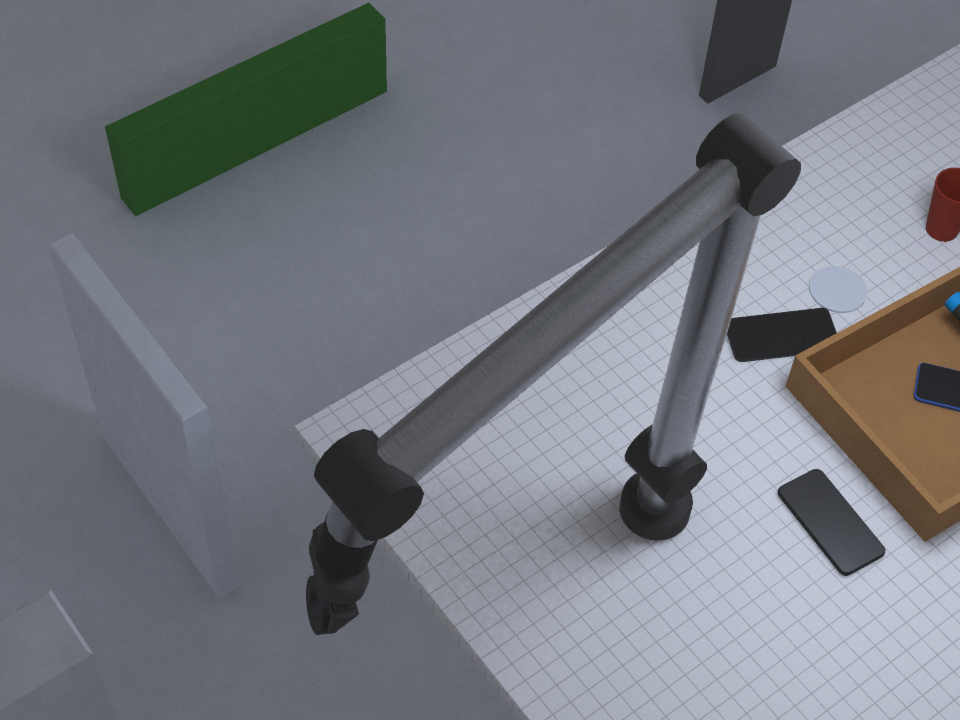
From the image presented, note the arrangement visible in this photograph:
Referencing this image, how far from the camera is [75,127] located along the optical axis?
12.653 ft

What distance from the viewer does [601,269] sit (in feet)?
5.288

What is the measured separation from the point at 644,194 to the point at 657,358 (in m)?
1.476

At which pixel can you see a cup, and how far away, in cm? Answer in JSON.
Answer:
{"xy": [945, 206], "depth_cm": 244.5}

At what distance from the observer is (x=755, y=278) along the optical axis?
2460 mm

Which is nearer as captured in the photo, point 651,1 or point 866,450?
point 866,450

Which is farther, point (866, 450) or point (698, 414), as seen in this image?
point (866, 450)

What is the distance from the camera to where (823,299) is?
7.990 ft

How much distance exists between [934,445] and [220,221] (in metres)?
1.919

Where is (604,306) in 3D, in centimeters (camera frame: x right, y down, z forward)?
(12.3, -5.3, 160.7)

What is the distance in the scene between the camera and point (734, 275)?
1.778 meters

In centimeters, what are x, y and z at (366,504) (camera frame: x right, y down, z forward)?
(-10.6, 13.5, 152.4)

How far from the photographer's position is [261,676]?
120.23 inches

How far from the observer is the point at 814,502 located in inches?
87.52

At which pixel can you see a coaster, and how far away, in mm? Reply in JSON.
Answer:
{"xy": [838, 289], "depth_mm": 2447}

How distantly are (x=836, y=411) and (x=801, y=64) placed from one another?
1.999m

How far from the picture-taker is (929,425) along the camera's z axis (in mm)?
2309

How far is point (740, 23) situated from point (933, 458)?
5.826ft

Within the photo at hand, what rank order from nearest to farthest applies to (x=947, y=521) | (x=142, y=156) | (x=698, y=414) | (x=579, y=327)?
(x=579, y=327) → (x=698, y=414) → (x=947, y=521) → (x=142, y=156)
